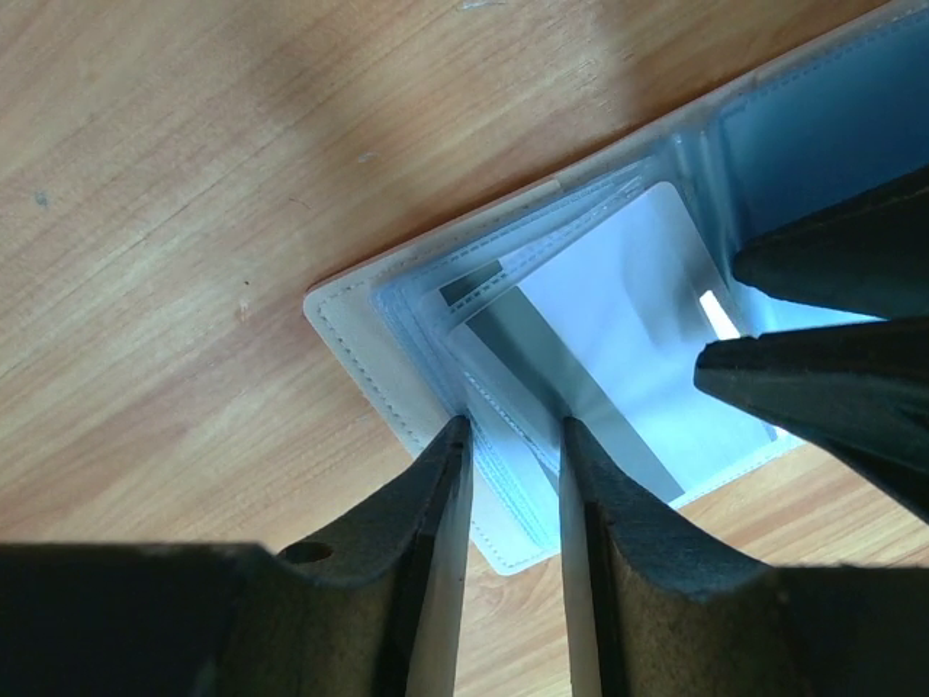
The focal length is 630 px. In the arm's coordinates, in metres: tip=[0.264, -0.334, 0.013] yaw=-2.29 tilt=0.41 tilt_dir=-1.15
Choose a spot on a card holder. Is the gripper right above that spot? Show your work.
Card holder: at (909, 80)
Going straight down, the gripper lands at: (514, 427)
Gap right in the picture ≈ 0.082 m
Gap up in the picture ≈ 0.076 m
Picture right, in the arm's axes = (cos(yaw), sin(yaw)) = (cos(-2.29), sin(-2.29)) = (-0.659, -0.752)
Picture up, in the arm's axes = (-sin(yaw), cos(yaw)) = (0.752, -0.659)
Move = gap right · picture right + gap up · picture up = 0.082 · (-0.659, -0.752) + 0.076 · (0.752, -0.659) = (0.003, -0.112) m
Target = tip + move = (0.264, -0.334) + (0.003, -0.112) = (0.267, -0.446) m
Distance to move = √(0.003² + (-0.112)²) = 0.112 m
Lined up (within 0.02 m)? 0.112 ≥ 0.02, so no
